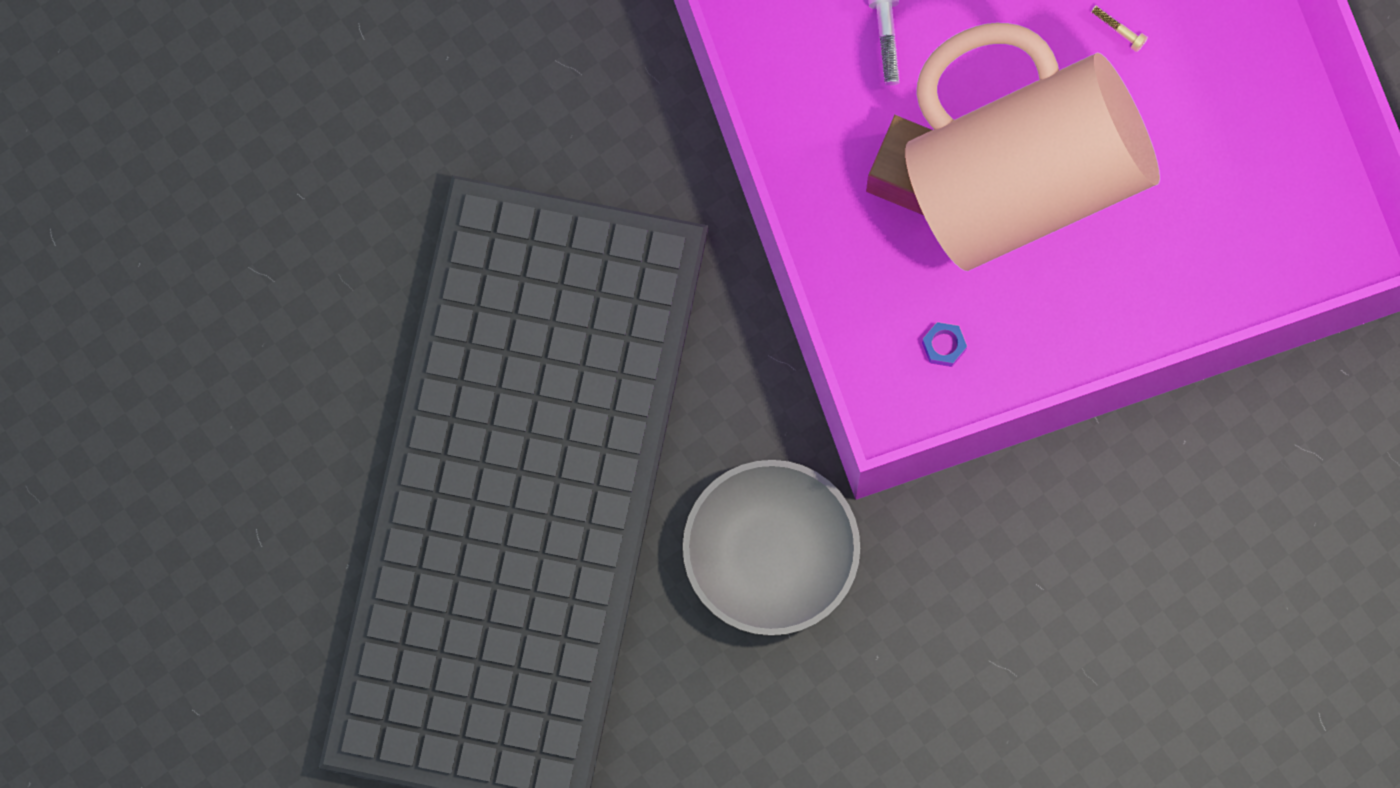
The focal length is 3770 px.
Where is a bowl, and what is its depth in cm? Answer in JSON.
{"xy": [771, 547], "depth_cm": 184.6}
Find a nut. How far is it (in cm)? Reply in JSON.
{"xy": [953, 333], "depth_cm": 185.9}
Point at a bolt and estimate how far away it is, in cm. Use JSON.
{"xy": [1121, 29], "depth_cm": 189.1}
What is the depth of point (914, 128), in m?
1.854
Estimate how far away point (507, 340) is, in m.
1.858
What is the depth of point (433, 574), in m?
1.835
